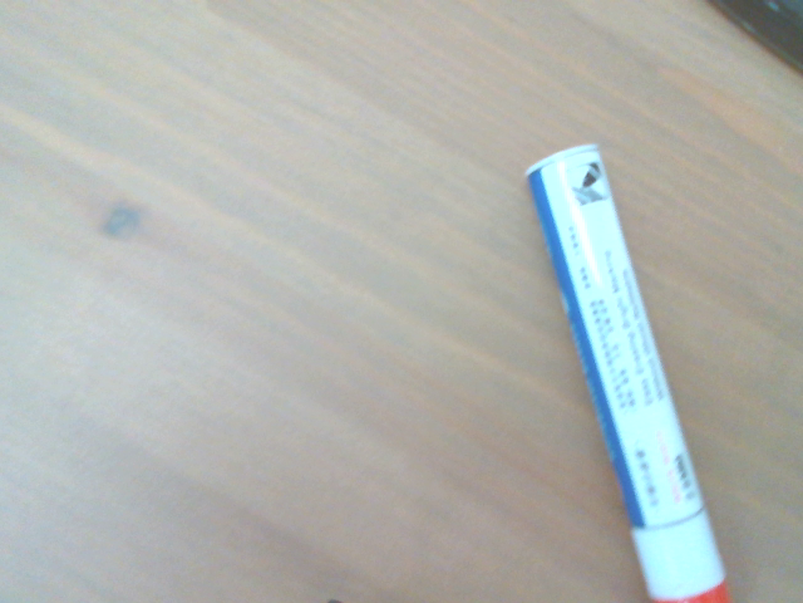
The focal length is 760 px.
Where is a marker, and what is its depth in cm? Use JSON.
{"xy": [621, 403], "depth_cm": 17.1}
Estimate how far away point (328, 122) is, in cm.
19.4
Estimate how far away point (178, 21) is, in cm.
19.4
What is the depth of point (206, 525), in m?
0.182
